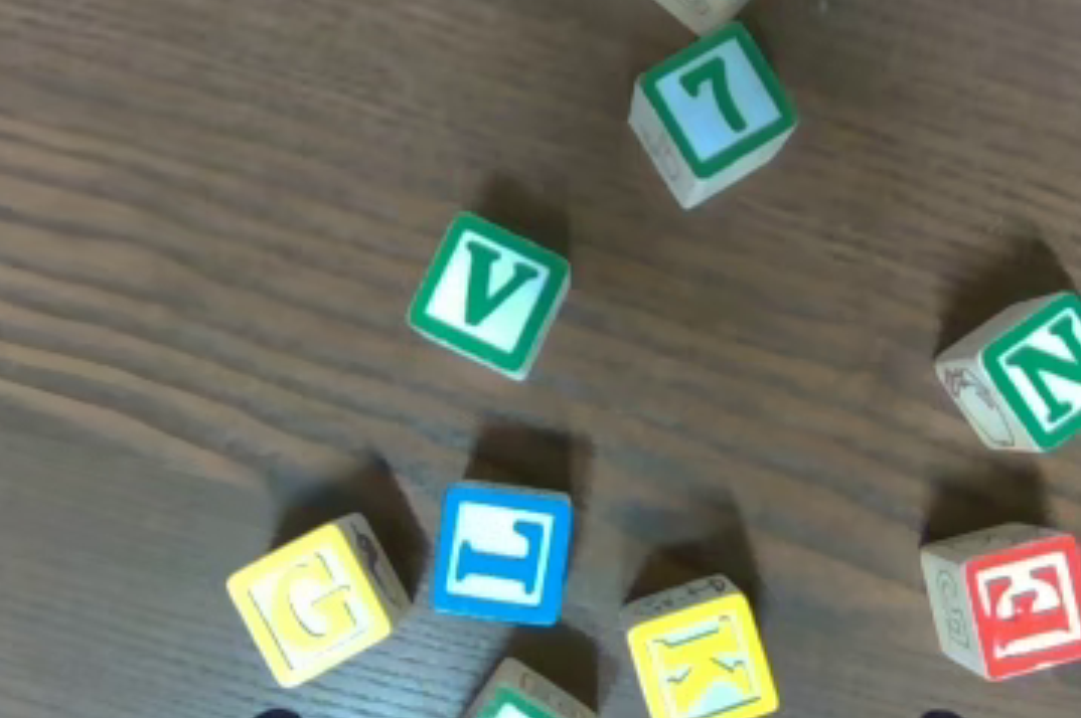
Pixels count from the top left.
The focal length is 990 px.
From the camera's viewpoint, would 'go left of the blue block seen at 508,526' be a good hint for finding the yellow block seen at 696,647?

no

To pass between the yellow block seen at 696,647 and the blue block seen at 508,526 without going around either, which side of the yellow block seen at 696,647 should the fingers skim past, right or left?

left

